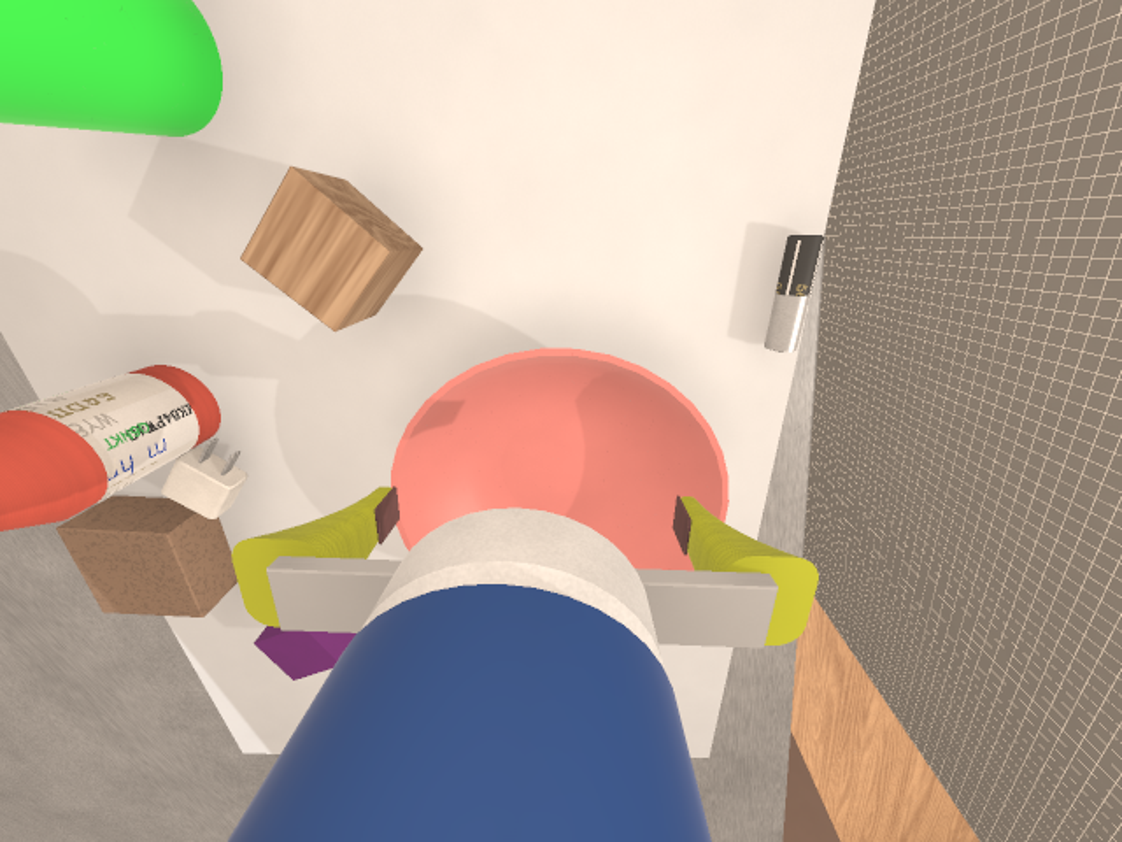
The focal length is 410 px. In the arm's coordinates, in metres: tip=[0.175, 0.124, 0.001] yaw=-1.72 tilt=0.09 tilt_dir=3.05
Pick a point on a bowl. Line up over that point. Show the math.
Bowl: at (561, 451)
Going straight down, the gripper lands at: (546, 423)
Error right in the image ≈ 0.009 m
Error up in the image ≈ -0.017 m
Image right, in the arm's axes = (cos(yaw), sin(yaw)) = (cos(-1.72), sin(-1.72)) = (-0.149, -0.989)
Image up, in the arm's axes = (-sin(yaw), cos(yaw)) = (0.989, -0.149)
Move = error right × image right + error up × image up = 0.009 × (-0.149, -0.989) + (-0.017) × (0.989, -0.149) = (-0.018, -0.006) m
Goal = tip + move = (0.175, 0.124) + (-0.018, -0.006) = (0.157, 0.118) m
Length of the move = √((-0.018)² + (-0.006)²) = 0.019 m
Lined up to begin with (within 0.02 m)? 0.019 < 0.02, so yes
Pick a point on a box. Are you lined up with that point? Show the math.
Box: at (149, 556)
Going straight down, the gripper lands at: (546, 423)
Error right in the image ≈ -0.218 m
Error up in the image ≈ -0.075 m
Image right, in the arm's axes = (cos(yaw), sin(yaw)) = (cos(-1.72), sin(-1.72)) = (-0.149, -0.989)
Image up, in the arm's axes = (-sin(yaw), cos(yaw)) = (0.989, -0.149)
Move = error right × image right + error up × image up = -0.218 × (-0.149, -0.989) + (-0.075) × (0.989, -0.149) = (-0.042, 0.227) m
Goal = tip + move = (0.175, 0.124) + (-0.042, 0.227) = (0.133, 0.351) m
Length of the move = √((-0.042)² + 0.227²) = 0.231 m
Lined up (within 0.02 m)? 0.231 ≥ 0.02, so no
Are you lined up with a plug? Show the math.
Plug: at (205, 481)
Going straight down, the gripper lands at: (546, 423)
Error right in the image ≈ -0.186 m
Error up in the image ≈ -0.035 m
Image right, in the arm's axes = (cos(yaw), sin(yaw)) = (cos(-1.72), sin(-1.72)) = (-0.149, -0.989)
Image up, in the arm's axes = (-sin(yaw), cos(yaw)) = (0.989, -0.149)
Move = error right × image right + error up × image up = -0.186 × (-0.149, -0.989) + (-0.035) × (0.989, -0.149) = (-0.007, 0.189) m
Goal = tip + move = (0.175, 0.124) + (-0.007, 0.189) = (0.168, 0.313) m
Length of the move = √((-0.007)² + 0.189²) = 0.189 m
Lined up (within 0.02 m)? 0.189 ≥ 0.02, so no
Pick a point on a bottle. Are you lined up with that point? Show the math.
Bottle: at (97, 441)
Going straight down, the gripper lands at: (546, 423)
Error right in the image ≈ -0.182 m
Error up in the image ≈ 0.011 m, after correcting for the viewing angle (in raw pixels, the point is below the landing spot)
Image right, in the arm's axes = (cos(yaw), sin(yaw)) = (cos(-1.72), sin(-1.72)) = (-0.149, -0.989)
Image up, in the arm's axes = (-sin(yaw), cos(yaw)) = (0.989, -0.149)
Move = error right × image right + error up × image up = -0.182 × (-0.149, -0.989) + 0.011 × (0.989, -0.149) = (0.038, 0.178) m
Goal = tip + move = (0.175, 0.124) + (0.038, 0.178) = (0.213, 0.302) m
Length of the move = √(0.038² + 0.178²) = 0.182 m
Lined up (within 0.02 m)? 0.182 ≥ 0.02, so no
